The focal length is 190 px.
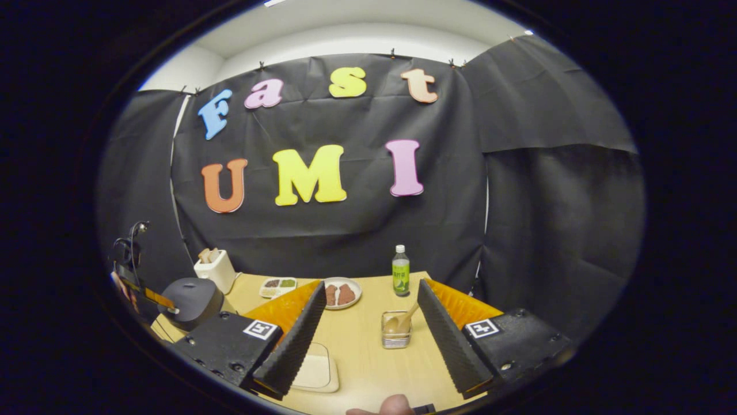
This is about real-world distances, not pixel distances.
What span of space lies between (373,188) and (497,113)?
0.832 m

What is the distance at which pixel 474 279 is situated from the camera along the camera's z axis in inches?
37.65

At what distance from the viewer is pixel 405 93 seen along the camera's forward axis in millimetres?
835

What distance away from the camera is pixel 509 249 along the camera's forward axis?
2.379 feet

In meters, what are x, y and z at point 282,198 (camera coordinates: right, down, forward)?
(-0.425, -0.071, 0.846)

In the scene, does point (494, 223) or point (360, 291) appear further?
point (494, 223)

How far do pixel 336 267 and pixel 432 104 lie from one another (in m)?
1.153

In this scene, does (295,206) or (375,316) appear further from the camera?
(295,206)

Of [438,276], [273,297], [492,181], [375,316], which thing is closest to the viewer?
[375,316]

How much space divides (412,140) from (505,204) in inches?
23.91

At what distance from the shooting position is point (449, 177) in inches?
35.07

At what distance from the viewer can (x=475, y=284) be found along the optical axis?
3.174 ft

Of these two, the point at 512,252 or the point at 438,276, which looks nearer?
the point at 512,252

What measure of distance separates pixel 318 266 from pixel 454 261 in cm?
74.2

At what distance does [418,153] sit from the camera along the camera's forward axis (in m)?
0.873

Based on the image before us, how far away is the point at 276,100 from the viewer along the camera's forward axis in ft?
2.434

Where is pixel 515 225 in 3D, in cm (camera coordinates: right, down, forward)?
(71.0, 7.6, 69.4)

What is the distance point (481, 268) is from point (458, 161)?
718mm

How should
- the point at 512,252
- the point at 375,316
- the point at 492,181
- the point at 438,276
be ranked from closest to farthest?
the point at 375,316, the point at 512,252, the point at 492,181, the point at 438,276

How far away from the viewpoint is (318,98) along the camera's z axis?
0.789 m

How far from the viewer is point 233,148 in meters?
0.740

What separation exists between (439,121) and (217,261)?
131.6 cm

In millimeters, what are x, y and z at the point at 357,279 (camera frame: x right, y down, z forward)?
(-51, 338, 755)
